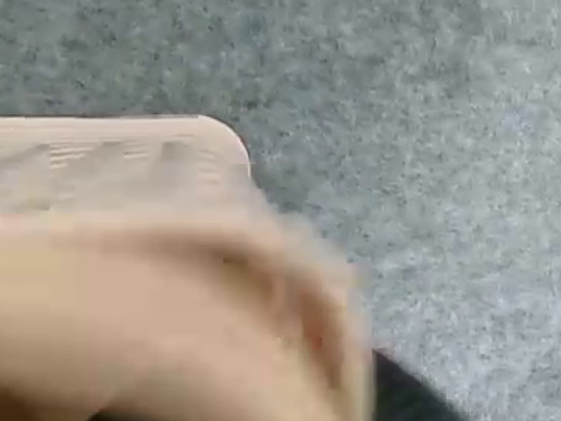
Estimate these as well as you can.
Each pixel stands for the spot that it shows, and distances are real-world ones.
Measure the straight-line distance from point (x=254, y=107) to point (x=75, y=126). 2.3 inches
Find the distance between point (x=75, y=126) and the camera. 9.0 inches
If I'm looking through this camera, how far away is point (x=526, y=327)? 10.2 inches
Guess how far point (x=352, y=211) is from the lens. 9.6 inches
